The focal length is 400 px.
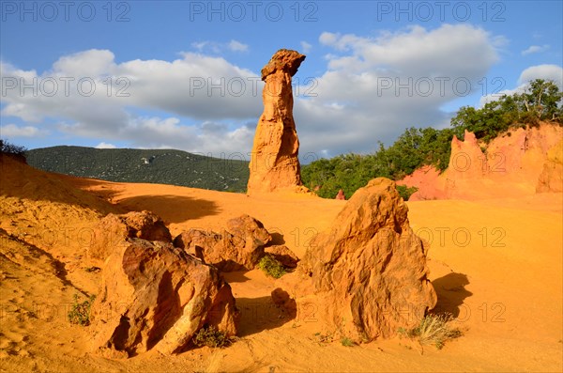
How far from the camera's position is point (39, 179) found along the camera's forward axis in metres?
12.7

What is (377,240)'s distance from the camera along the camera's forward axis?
275 inches

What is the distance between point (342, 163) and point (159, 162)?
3435 cm

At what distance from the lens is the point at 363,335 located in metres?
6.14

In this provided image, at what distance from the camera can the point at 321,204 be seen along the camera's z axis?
19031 mm

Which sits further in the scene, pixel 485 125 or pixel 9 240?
pixel 485 125

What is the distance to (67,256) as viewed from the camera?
8.91 metres

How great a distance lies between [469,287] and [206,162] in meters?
64.3

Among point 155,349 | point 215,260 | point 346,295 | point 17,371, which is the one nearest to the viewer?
point 17,371

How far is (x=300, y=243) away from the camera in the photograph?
13.5 meters

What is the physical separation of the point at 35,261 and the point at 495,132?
1324 inches

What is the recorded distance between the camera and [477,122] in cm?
3381

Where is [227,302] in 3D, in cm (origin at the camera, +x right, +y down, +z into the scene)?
(-79, 170, 582)

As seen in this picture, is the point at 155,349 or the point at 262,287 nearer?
the point at 155,349

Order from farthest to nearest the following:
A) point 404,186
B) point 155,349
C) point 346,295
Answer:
1. point 404,186
2. point 346,295
3. point 155,349

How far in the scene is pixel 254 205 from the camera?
18219mm

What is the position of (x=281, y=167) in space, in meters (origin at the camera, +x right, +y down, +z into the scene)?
(-0.03, -1.17, 24.69)

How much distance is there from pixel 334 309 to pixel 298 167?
19253 mm

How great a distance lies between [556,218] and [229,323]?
13711mm

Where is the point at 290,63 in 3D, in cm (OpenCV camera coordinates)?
(55, -762, 2455)

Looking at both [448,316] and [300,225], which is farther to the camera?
[300,225]

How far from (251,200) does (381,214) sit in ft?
42.9

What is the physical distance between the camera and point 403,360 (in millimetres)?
5691
